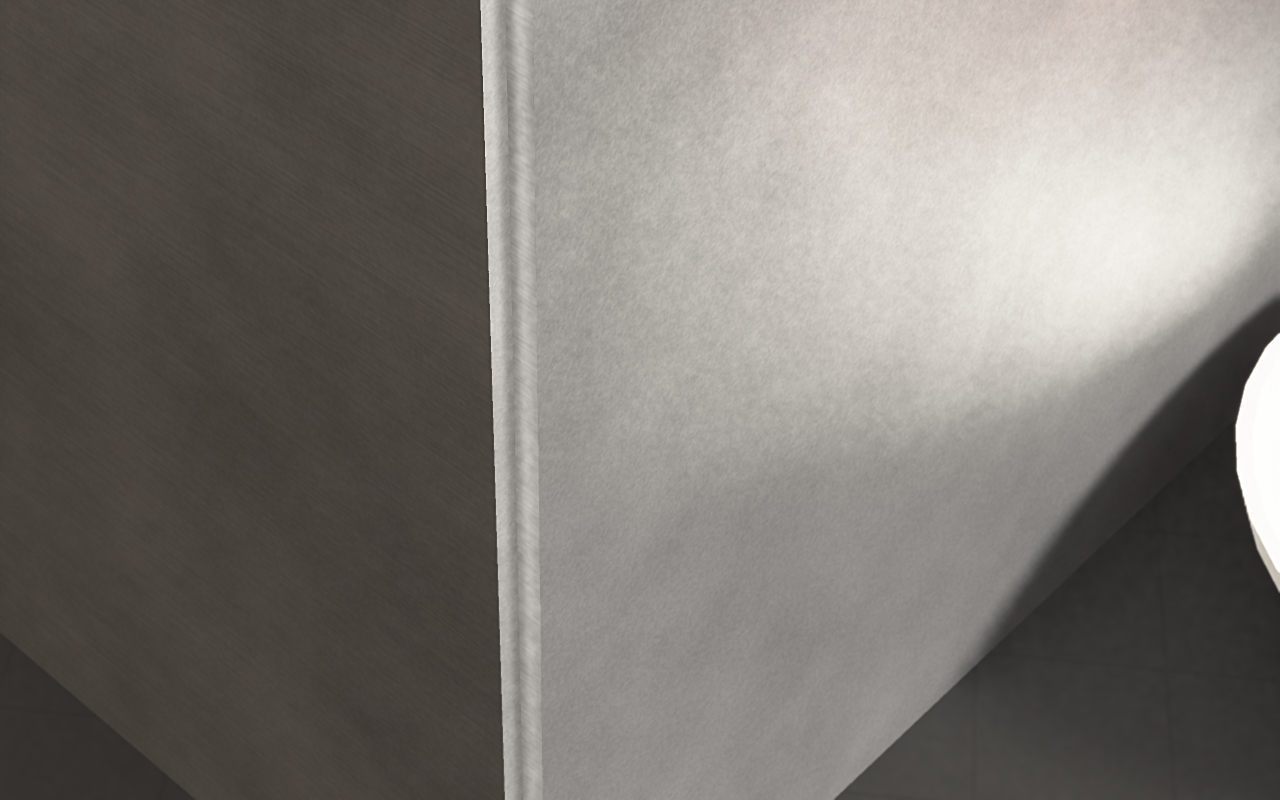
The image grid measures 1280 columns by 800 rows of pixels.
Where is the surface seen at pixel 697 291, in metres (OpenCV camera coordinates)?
(0.007, -0.013, 0.290)

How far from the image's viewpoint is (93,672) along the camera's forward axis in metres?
0.416

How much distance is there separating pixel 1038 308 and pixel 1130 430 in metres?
0.073

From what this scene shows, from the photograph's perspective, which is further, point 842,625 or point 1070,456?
point 1070,456

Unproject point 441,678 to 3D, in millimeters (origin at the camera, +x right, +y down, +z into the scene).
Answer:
(-27, 38, 321)

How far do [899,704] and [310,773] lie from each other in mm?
109

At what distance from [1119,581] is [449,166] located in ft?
0.783

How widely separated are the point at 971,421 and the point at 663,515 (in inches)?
3.32

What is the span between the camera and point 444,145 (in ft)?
0.832

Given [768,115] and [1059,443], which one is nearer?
[768,115]

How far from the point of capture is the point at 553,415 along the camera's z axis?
0.278 meters

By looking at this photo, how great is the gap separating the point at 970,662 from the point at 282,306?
0.609 feet

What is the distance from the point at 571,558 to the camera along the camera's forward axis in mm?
299

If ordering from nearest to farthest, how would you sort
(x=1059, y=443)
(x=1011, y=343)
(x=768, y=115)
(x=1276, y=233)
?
(x=768, y=115) → (x=1011, y=343) → (x=1059, y=443) → (x=1276, y=233)

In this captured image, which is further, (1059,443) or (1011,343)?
(1059,443)

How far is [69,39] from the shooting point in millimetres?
300

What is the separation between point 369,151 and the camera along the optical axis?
265 mm

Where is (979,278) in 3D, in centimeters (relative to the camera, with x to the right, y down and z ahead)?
(5.1, -1.8, 35.4)

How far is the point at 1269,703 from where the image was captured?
435 millimetres

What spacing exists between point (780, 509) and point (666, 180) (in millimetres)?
81

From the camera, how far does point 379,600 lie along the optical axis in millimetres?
322

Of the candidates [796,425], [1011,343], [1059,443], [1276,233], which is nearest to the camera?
[796,425]

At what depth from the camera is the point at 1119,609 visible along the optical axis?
0.451 meters
